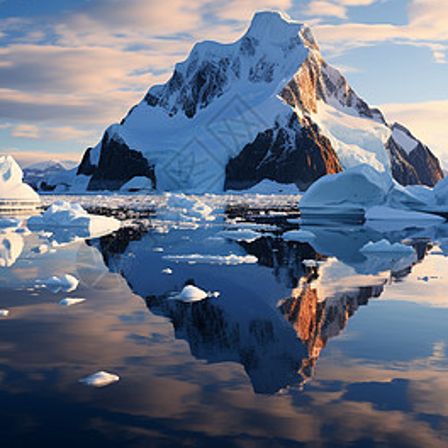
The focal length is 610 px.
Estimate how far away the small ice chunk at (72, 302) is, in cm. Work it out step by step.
Edges: (59, 301), (84, 301)
Actual span ≈ 36.7 cm
Span in pixels = 84 − 59 = 25 px
Distance = focal length × actual span ÷ span in pixels = 610 × 36.7 ÷ 25 = 895.5 cm
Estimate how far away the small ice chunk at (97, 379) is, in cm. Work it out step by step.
Edges: (83, 384), (116, 374)
Actual span ≈ 30.3 cm
Span in pixels = √((116 − 83)² + (384 − 374)²) = 34 px
Distance = focal length × actual span ÷ span in pixels = 610 × 30.3 ÷ 34 = 543.6 cm
